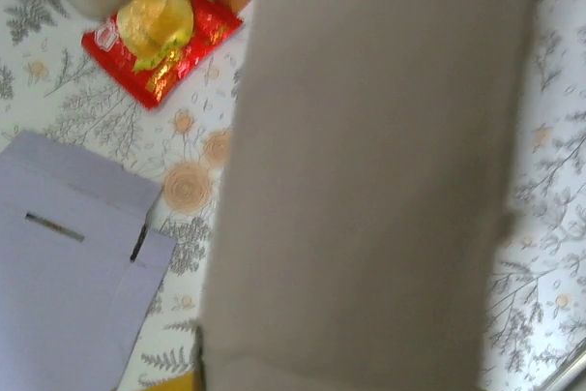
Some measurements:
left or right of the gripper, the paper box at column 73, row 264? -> left
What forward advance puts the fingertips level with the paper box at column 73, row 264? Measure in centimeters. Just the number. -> 18.3
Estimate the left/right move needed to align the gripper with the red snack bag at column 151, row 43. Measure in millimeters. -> left: 118
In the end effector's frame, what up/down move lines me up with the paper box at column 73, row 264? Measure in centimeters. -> down: 7.9
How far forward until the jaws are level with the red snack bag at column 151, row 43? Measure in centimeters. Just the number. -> 26.5
